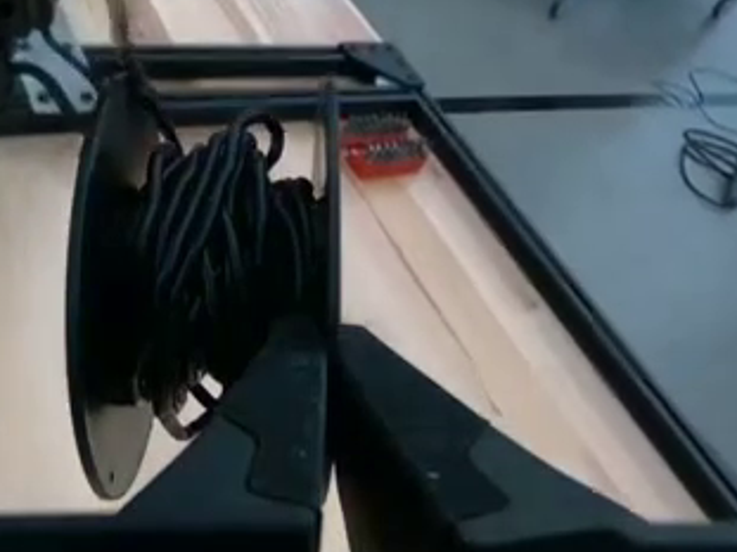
Estimate depth: point (586, 230).
Looks like 2.15 metres.

Nearer to camera: the flat black round spool at (114, 304), or point (605, 470)?
The flat black round spool at (114, 304) is closer to the camera.

Report the depth value at point (548, 162).
Approximately 2.29 metres.

Verify: point (693, 169) has smaller depth from the camera than point (212, 453). Write 1 for yes and 0 for no.
0

